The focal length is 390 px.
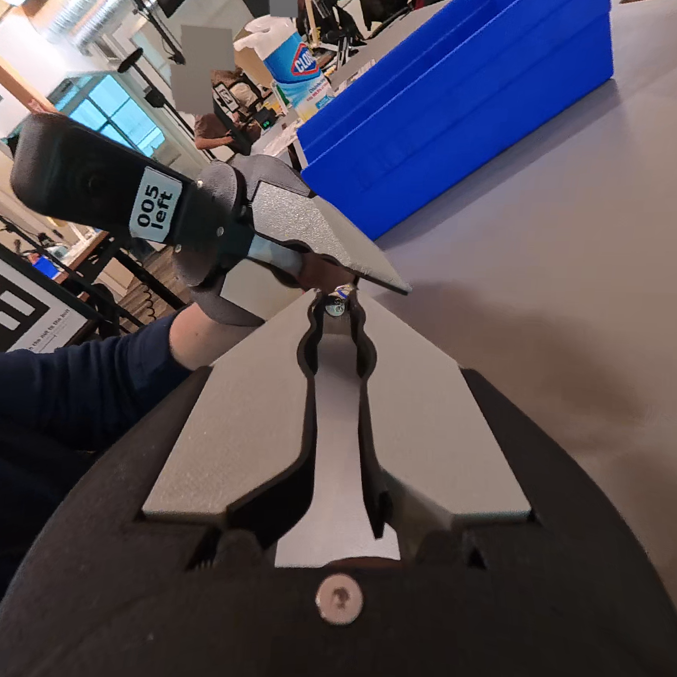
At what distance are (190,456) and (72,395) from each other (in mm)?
418

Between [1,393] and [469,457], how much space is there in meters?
0.457

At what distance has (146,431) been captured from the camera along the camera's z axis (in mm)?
78

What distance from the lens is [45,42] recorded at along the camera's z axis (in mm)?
4682

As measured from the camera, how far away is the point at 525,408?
0.640 ft

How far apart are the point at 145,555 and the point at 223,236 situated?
0.593ft

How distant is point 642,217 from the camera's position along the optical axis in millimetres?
226

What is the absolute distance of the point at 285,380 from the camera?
0.091 meters

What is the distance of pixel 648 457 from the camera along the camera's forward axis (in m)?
0.153

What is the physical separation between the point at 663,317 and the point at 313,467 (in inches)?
7.60

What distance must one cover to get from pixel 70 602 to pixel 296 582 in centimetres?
3.1

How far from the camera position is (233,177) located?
0.695 feet

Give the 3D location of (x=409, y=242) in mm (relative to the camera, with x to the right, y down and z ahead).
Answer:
(66, -91, 363)

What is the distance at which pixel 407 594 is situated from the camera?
0.051 meters

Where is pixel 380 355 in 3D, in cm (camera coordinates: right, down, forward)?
(1.0, 0.4, 10.0)

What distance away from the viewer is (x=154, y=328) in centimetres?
41.7

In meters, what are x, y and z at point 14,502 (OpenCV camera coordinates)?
(-0.266, 0.133, 0.322)
